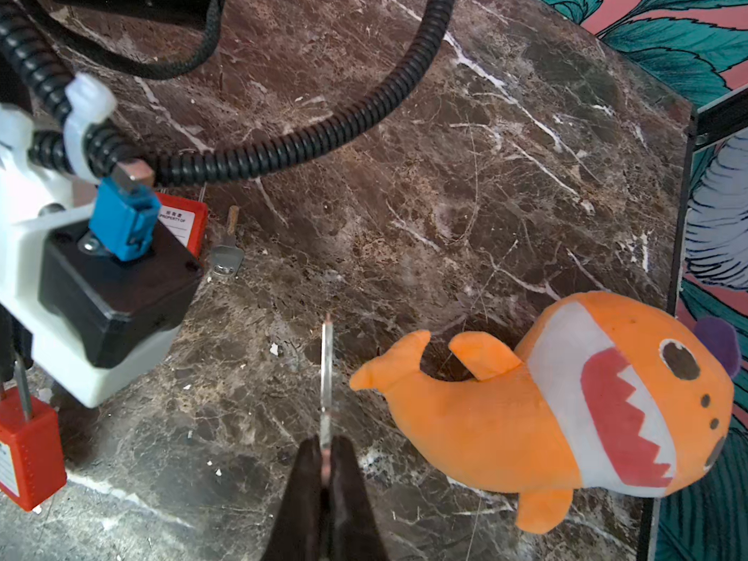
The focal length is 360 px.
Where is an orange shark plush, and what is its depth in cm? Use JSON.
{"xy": [601, 408], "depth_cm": 21.2}
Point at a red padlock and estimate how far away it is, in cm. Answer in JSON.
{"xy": [17, 421], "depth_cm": 17.8}
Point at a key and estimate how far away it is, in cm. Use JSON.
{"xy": [227, 255], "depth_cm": 26.8}
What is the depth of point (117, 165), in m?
0.087
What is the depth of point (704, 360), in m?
0.220
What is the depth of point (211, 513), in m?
0.226
